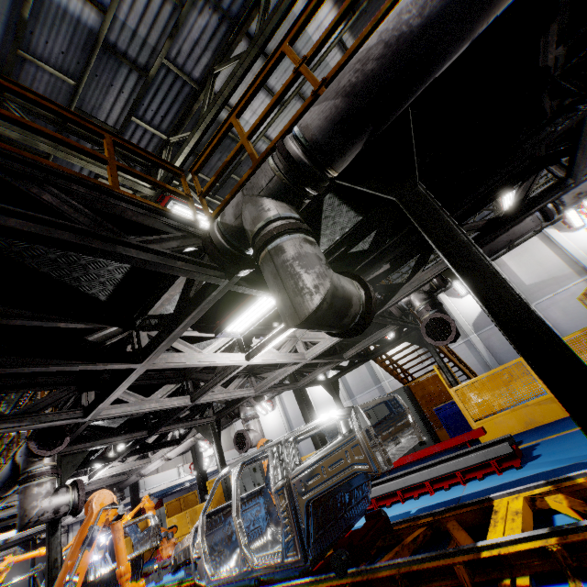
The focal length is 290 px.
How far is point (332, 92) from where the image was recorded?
204 cm

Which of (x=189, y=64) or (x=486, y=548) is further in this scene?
(x=189, y=64)

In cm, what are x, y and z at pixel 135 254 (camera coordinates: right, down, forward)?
(-137, -34, 255)

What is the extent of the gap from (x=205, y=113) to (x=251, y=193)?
509 centimetres

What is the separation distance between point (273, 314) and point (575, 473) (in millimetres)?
4672

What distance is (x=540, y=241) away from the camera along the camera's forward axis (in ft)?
67.3

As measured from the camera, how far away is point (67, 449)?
621cm

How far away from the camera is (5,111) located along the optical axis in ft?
8.50

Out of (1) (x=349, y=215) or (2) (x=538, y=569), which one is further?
(1) (x=349, y=215)

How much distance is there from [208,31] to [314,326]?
7026 millimetres

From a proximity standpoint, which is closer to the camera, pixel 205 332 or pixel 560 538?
pixel 560 538

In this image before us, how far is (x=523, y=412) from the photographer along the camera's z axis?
7.29 m

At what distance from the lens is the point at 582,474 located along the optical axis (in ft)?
10.4

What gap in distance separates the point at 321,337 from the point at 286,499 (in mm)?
3869

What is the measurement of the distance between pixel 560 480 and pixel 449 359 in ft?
27.8

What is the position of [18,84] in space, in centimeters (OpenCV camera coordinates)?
(-270, -205, 289)

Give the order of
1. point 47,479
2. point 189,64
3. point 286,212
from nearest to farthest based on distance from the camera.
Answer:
point 286,212 < point 47,479 < point 189,64

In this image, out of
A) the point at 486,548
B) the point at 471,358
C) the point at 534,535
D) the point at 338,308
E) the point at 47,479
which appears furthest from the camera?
the point at 471,358

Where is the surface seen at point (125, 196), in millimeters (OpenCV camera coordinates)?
(-1624, -934, 2832)

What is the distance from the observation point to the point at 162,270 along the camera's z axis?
2717 millimetres

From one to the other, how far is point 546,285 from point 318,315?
24.8 metres

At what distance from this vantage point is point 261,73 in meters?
3.60

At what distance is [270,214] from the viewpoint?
7.53ft
